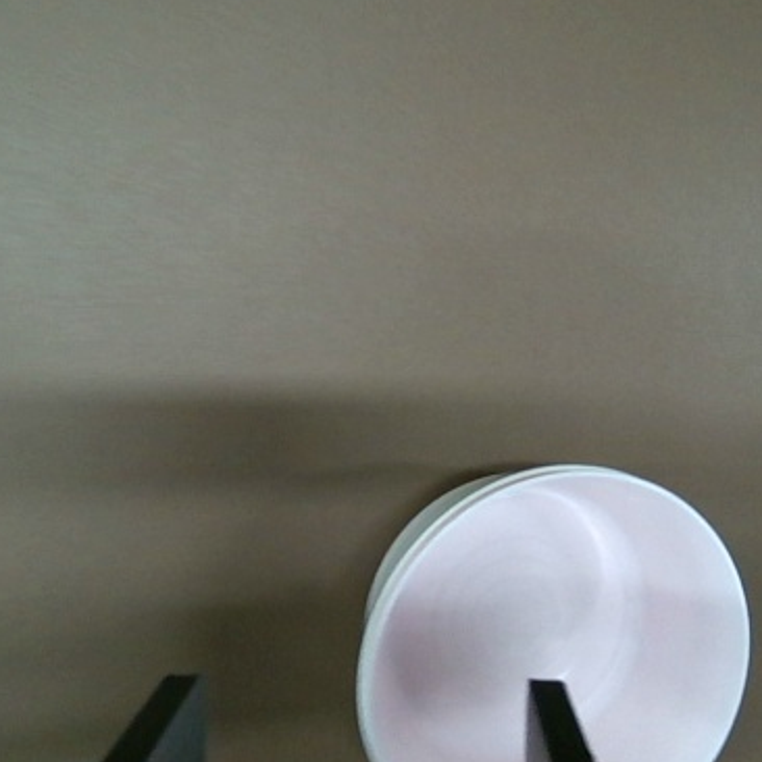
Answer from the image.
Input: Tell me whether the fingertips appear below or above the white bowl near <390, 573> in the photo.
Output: In the photo, the fingertips are below the white bowl near <390, 573>.
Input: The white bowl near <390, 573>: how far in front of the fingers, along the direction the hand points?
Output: Looks like 68 mm.
